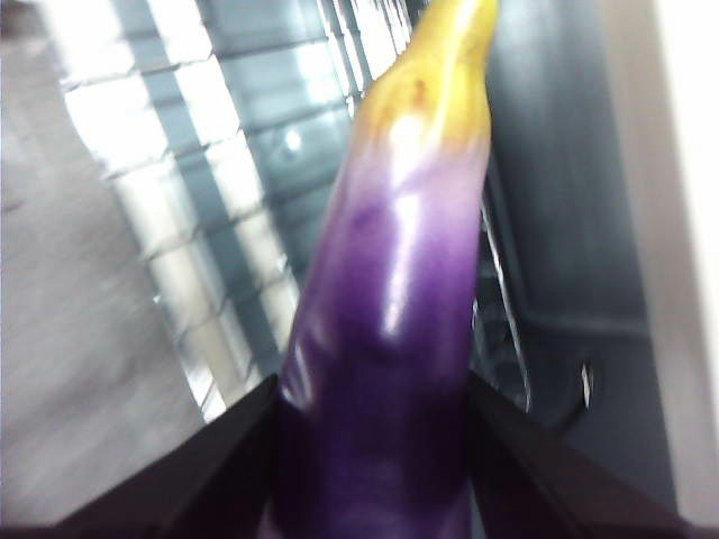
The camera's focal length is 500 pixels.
What's the depth of pixel (344, 282) in this frame? Measure in inches. Round it. Around 4 in.
In terms of distance to the camera, which is greater: pixel (302, 157) or pixel (8, 423)? Pixel (302, 157).
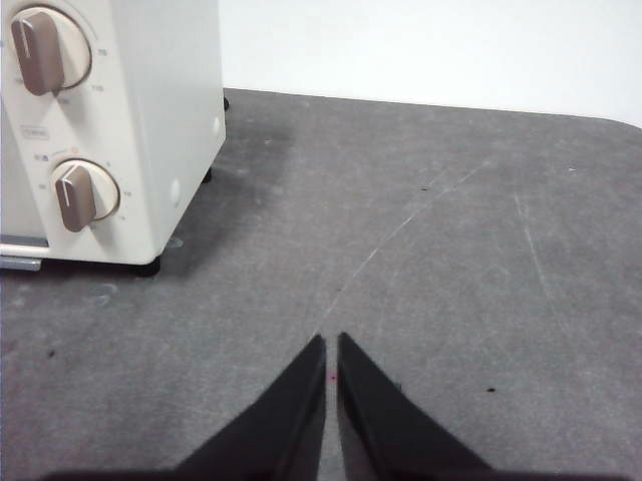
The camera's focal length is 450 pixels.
What's the depth of pixel (279, 89) in this frame? Measure in inches. Round it. Around 27 in.
In terms of distance to the camera, which is greater: pixel (173, 191) or pixel (480, 389)? Pixel (173, 191).
